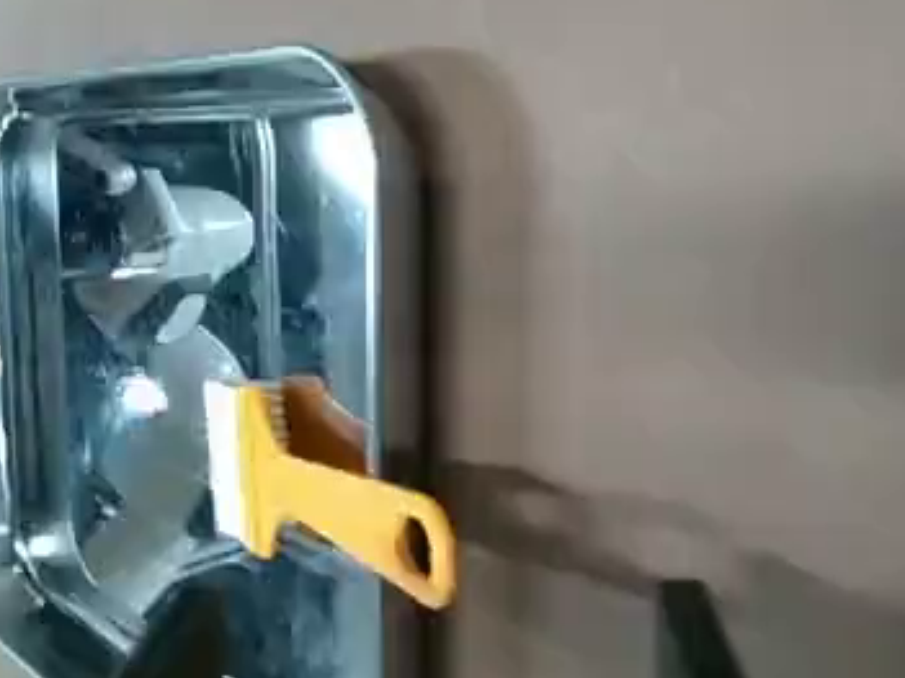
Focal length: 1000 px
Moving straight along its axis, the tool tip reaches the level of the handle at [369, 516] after 3.5 cm.
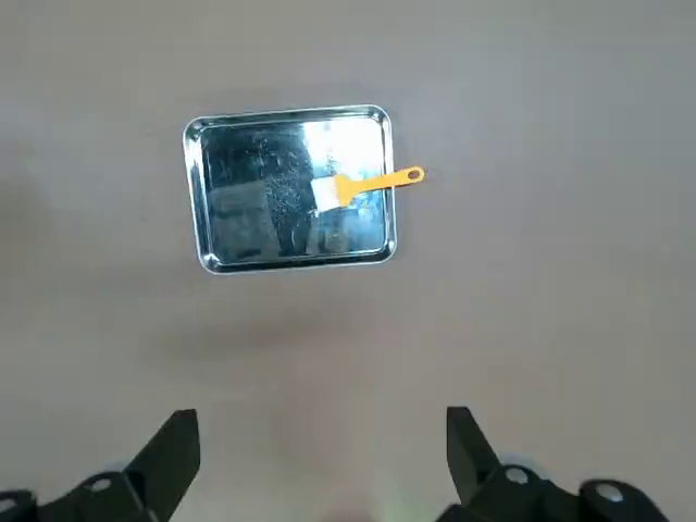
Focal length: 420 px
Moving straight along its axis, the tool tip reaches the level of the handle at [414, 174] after 41.3 cm.
